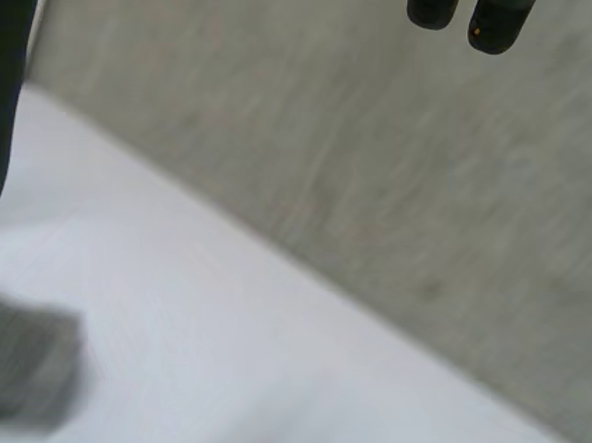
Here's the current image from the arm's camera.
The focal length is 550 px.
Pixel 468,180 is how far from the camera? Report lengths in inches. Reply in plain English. Relative to the camera, pixel 468,180 sits at a depth of 26.4 inches.
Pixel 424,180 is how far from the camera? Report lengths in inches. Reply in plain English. Relative to the camera, pixel 424,180 sits at a depth of 27.2 inches.
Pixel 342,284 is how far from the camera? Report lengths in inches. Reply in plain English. Relative to the camera, pixel 342,284 sits at a depth of 29.8 inches.
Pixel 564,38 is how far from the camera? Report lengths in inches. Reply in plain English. Relative to the camera, pixel 564,38 sits at a depth of 23.9 inches.
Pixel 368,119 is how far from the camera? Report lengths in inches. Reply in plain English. Relative to the camera, pixel 368,119 sits at a depth of 27.8 inches.
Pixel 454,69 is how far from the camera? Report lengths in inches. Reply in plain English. Relative to the camera, pixel 454,69 sits at a depth of 25.9 inches.
